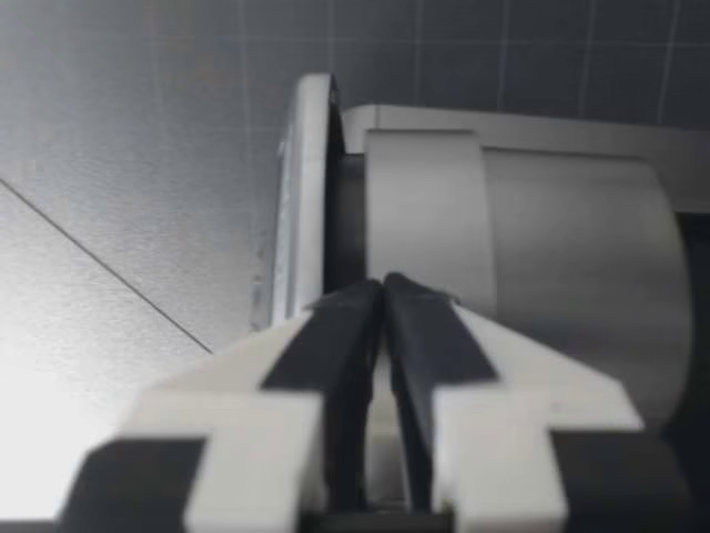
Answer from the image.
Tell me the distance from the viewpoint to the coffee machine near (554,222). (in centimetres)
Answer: The coffee machine near (554,222) sits about 16.3 centimetres away.
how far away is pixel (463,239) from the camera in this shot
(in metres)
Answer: The camera is 0.159 metres from pixel (463,239).
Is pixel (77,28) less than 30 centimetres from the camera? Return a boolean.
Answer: False
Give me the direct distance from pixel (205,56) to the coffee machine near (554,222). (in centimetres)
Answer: Around 26.7 centimetres.
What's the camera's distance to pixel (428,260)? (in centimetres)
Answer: Around 15.6 centimetres.
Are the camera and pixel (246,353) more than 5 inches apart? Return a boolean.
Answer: False
